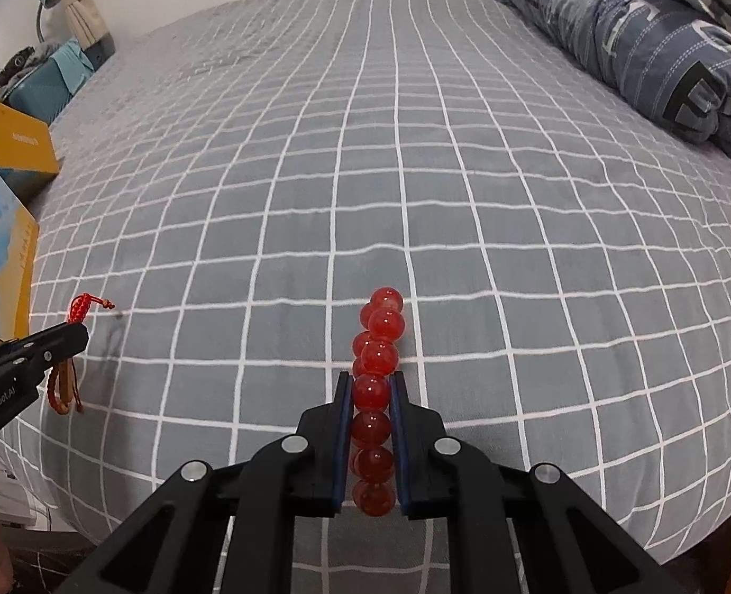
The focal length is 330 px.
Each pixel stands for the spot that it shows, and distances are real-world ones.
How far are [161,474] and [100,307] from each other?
0.181 m

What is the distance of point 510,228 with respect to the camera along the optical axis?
266mm

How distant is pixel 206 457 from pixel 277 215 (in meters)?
0.208

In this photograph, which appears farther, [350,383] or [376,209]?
[376,209]

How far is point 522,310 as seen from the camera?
0.229 m

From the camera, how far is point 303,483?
64mm

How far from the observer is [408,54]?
50.2cm

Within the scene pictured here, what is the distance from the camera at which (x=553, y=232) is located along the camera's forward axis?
0.856 ft

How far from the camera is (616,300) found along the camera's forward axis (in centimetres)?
22.3

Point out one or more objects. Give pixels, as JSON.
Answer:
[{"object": "cord bracelet", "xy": [81, 308]}, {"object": "red bead bracelet", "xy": [379, 355]}]

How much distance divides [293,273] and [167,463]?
176mm

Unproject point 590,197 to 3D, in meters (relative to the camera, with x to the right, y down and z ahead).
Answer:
(0.241, -0.109, 0.278)

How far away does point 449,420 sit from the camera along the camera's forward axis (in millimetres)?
192

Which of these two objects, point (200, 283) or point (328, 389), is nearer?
point (328, 389)

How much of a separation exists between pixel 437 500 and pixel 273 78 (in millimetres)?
620

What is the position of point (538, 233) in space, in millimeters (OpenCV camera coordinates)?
(156, -58, 262)

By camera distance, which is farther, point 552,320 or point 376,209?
point 376,209

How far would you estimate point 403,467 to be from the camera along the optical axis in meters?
0.070
